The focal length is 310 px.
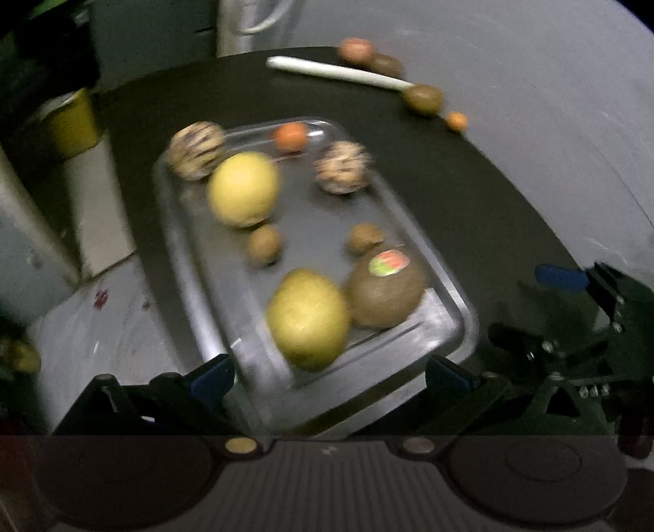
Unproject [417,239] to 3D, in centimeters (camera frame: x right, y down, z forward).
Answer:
(7.8, -3.9, 26.1)

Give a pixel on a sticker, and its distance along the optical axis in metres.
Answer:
(389, 263), 0.201 metres

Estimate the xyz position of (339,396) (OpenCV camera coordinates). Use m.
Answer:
(0.006, 0.077, 0.197)

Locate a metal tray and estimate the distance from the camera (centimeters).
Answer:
(446, 323), 24.1 centimeters

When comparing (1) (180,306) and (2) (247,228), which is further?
(2) (247,228)

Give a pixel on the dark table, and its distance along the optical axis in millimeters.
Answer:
(450, 172), 348 millimeters

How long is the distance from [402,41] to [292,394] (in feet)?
1.833

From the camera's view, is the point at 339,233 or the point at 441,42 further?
the point at 441,42

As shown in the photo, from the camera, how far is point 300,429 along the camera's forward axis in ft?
0.590

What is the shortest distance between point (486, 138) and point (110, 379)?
51.1 centimetres

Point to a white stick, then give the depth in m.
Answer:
[339,71], 0.392 m

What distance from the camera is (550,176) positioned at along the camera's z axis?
1.078ft

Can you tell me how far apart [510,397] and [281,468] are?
0.246ft

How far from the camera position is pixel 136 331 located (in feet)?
2.842

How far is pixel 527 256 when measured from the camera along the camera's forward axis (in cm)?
30.9

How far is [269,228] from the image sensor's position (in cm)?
22.1

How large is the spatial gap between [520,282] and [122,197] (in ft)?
1.378

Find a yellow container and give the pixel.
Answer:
[74, 122]

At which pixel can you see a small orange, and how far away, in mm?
(291, 136), 279 mm

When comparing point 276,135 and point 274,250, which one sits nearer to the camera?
point 274,250

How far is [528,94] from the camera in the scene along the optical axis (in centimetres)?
29.0

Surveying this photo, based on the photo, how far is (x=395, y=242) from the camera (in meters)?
0.271

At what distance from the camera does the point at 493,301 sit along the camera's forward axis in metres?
0.265
